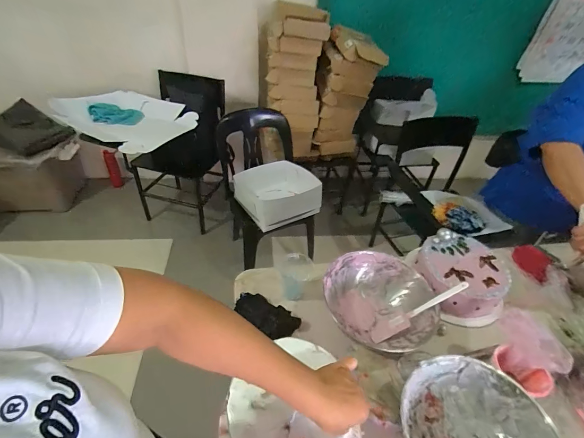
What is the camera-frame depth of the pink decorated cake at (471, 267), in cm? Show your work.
Edges: (430, 236), (493, 322)
True size parallel to the image plane ≈ 26.7 cm
Apparent size = √((493 - 430)² + (322 - 236)²) = 107 px
Focal length ≈ 310 px
Depth = focal length · true size / apparent size = 310 · 26.7 / 107 = 77.4 cm
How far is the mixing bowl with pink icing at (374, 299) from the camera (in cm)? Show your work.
Edges: (327, 306), (439, 307)
True size parallel to the image plane ≈ 25.6 cm
Apparent size = √((439 - 327)² + (307 - 306)²) = 112 px
Depth = focal length · true size / apparent size = 310 · 25.6 / 112 = 70.9 cm
